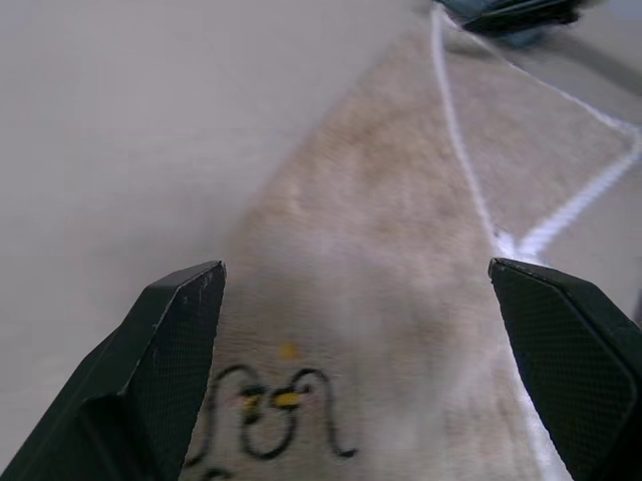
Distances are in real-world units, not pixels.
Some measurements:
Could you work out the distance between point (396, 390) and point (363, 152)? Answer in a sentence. The real-world distance between point (396, 390) and point (363, 152) is approximately 5.1 inches.
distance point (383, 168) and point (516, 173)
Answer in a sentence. Measured point to point, point (383, 168) and point (516, 173) are 3.8 inches apart.
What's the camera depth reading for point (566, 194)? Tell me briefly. The distance between the lens and point (566, 194) is 10.1 inches.
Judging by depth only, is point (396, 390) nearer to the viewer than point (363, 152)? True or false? True.
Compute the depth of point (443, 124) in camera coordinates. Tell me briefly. The distance between the lens and point (443, 124) is 10.0 inches.
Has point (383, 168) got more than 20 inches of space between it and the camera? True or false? False.
